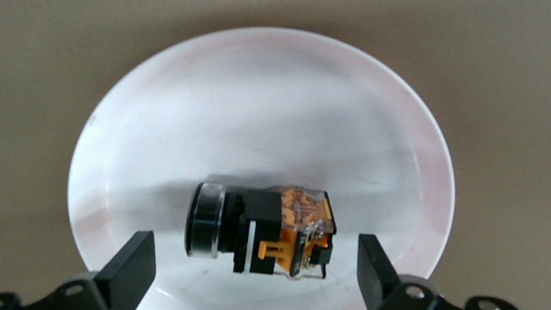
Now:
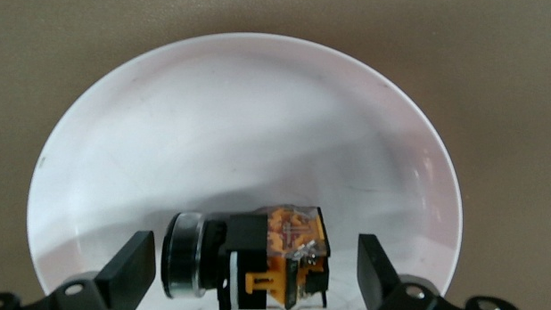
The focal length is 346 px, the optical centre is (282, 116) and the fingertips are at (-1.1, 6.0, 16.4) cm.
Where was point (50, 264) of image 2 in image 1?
[85, 225]
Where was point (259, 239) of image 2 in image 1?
[274, 213]
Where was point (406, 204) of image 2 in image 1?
[404, 195]
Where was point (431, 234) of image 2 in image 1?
[424, 225]
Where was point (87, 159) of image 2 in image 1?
[128, 124]
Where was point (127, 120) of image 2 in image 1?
[169, 92]
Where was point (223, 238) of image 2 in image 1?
[242, 208]
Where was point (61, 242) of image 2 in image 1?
[95, 201]
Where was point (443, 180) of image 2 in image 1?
[441, 176]
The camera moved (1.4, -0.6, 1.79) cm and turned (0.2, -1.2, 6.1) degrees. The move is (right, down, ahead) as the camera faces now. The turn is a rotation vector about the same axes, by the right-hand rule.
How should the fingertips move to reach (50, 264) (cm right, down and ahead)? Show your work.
Same point in image 1: (85, 225)
Lens distortion: small
With the camera's turn undone = (85, 225) rotated by (-0.2, 1.2, -6.1) degrees = (107, 245)
Disparity in x = 107 − 50 = 57 px
Pixels from centre = 107 − 282 = -175 px
Depth = (focal length × move right − pixels from centre × move ahead) / disparity = (346 × 1.4 − (-175) × 1.79) / 57 = (484.4 − (-313.25)) / 57 = 797.65 / 57 = 14.0 cm
Right of the camera ≈ -9.5 cm
Down from the camera ≈ 6.1 cm
Offset = (right, down, depth) − fingertips = (-9.5, 6.1, 14.0) − (-1.1, 6.0, 16.4) = (-8.4, 0.1, -2.4) cm
Would the fingertips close on that exact spot? no
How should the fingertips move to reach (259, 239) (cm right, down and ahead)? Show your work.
Same point in image 1: (274, 213)
Lens distortion: small
With the camera's turn undone = (274, 213) rotated by (-0.2, 1.2, -6.1) degrees = (292, 214)
Disparity in x = 292 − 259 = 33 px
Pixels from centre = 292 − 282 = 10 px
Depth = (focal length × move right − pixels from centre × move ahead) / disparity = (346 × 1.4 − 10 × 1.79) / 33 = (484.4 − 17.9) / 33 = 466.5 / 33 = 14.1 cm
Right of the camera = (x − centre x) × depth / focal length = (259 − 282) × 14.1 / 346 = -0.9 cm
Down from the camera = (y − centre y) × depth / focal length = (239 − 116) × 14.1 / 346 = 5.0 cm
Offset = (right, down, depth) − fingertips = (-0.9, 5.0, 14.1) − (-1.1, 6.0, 16.4) = (0.2, -1.0, -2.3) cm
Would the fingertips close on that exact spot? maybe
